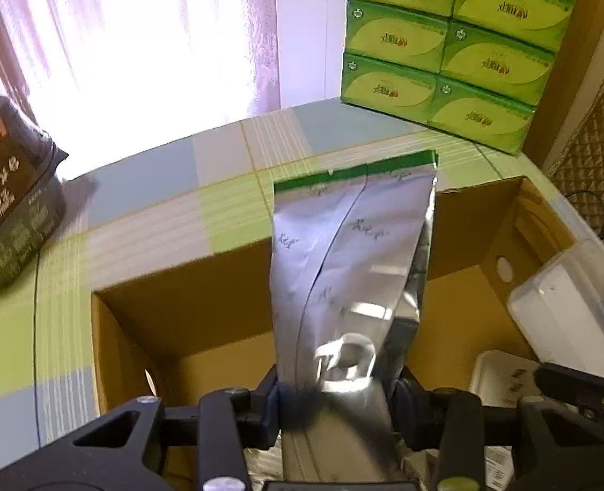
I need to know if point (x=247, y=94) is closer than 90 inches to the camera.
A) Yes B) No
A) Yes
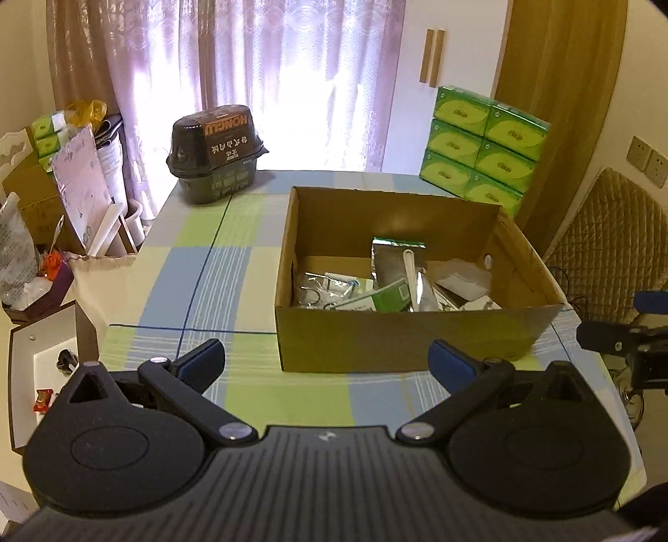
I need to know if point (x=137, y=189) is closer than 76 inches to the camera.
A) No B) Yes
B) Yes
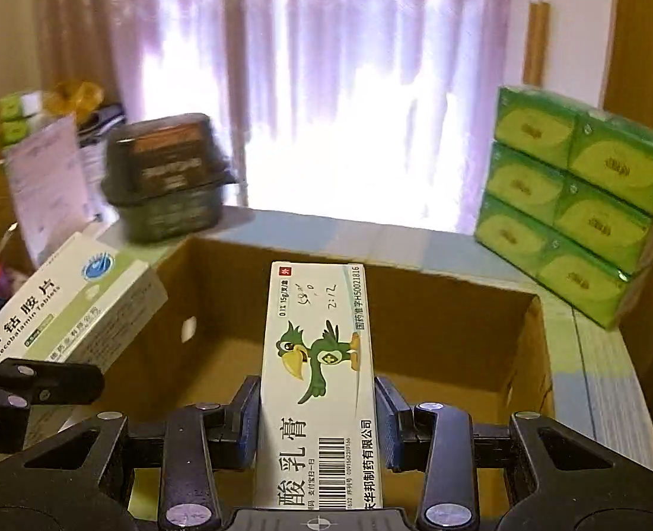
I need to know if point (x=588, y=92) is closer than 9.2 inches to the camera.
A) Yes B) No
B) No
